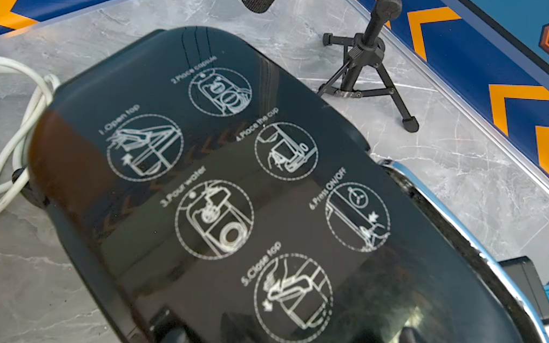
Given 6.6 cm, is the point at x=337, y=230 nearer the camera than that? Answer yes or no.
No.

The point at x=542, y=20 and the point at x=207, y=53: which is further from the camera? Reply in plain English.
As for the point at x=542, y=20 and the point at x=207, y=53, the farther away is the point at x=542, y=20.

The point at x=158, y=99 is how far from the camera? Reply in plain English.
From the lens, the point at x=158, y=99 is about 13.3 cm away.

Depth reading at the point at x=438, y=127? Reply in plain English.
The image puts the point at x=438, y=127 at a depth of 46.0 cm.

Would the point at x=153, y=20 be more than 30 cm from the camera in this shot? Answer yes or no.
Yes.

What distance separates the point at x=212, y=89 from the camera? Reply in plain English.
The depth of the point at x=212, y=89 is 13.8 cm.

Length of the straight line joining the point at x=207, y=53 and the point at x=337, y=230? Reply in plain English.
A straight line from the point at x=207, y=53 to the point at x=337, y=230 would be 8.7 cm long.

